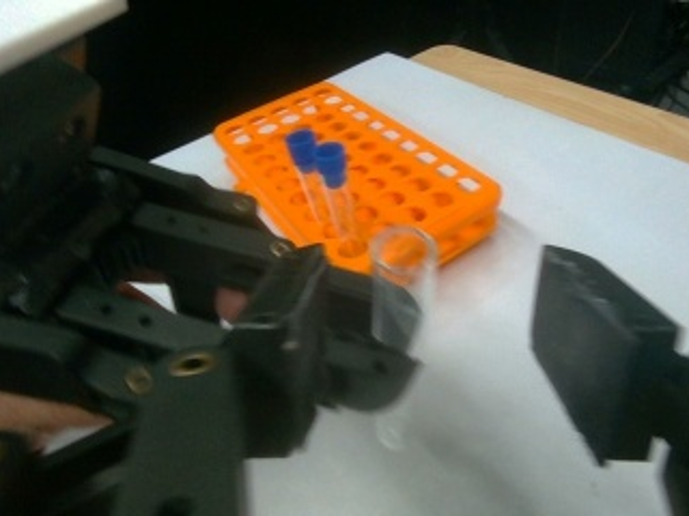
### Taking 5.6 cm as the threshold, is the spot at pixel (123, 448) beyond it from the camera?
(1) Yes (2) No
1

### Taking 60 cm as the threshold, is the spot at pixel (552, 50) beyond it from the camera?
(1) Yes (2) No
1

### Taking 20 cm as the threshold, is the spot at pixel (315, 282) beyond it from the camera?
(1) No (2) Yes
1

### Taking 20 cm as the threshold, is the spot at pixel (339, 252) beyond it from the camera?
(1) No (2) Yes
2

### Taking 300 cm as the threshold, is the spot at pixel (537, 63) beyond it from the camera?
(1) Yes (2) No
2

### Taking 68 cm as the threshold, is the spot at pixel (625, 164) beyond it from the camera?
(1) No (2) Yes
1

